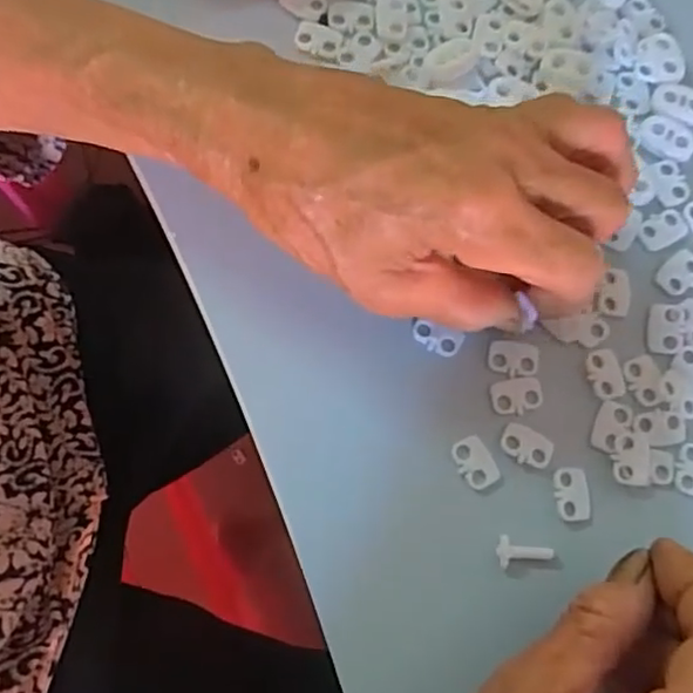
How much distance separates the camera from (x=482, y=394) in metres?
0.261

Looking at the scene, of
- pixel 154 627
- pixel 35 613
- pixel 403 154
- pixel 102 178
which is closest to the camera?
pixel 403 154

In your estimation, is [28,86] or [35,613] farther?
[35,613]

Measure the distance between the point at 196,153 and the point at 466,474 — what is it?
13.8 centimetres

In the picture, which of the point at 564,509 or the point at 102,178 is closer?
the point at 564,509

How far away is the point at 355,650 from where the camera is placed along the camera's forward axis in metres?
0.241

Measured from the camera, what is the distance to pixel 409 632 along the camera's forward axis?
0.242 meters

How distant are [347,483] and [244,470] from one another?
0.706 m

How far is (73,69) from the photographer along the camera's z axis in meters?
0.231

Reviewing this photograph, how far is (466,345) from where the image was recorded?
0.867 ft

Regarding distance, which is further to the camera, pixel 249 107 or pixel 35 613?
pixel 35 613

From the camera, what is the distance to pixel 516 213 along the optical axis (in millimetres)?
203

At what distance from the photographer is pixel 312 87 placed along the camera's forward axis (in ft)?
0.713

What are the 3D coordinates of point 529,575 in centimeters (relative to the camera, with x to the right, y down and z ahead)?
(6.2, 7.8, 24.7)

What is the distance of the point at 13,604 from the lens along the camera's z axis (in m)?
0.303

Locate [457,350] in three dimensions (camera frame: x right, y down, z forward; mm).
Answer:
(40, 1, 264)

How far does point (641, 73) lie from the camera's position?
0.963ft

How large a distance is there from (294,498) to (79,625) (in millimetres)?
224

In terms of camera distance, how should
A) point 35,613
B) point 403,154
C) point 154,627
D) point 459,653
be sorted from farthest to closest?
point 154,627 > point 35,613 > point 459,653 > point 403,154

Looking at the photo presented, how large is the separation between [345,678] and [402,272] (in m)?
0.135

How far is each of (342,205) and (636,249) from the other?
13.1cm

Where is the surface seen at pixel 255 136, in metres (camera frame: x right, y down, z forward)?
(-0.026, -0.060, 0.211)

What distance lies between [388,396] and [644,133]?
143 mm
